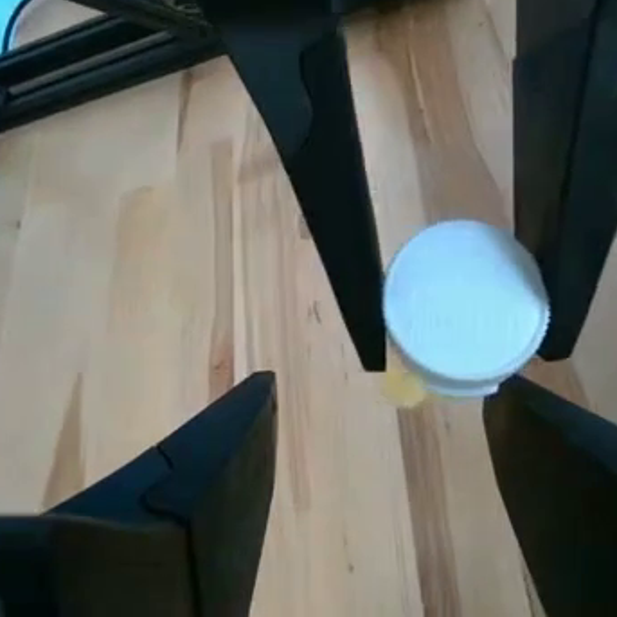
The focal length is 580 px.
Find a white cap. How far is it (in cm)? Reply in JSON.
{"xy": [463, 299], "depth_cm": 9.7}
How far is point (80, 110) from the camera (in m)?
0.469
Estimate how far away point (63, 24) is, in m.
0.519
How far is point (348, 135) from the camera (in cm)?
8.5
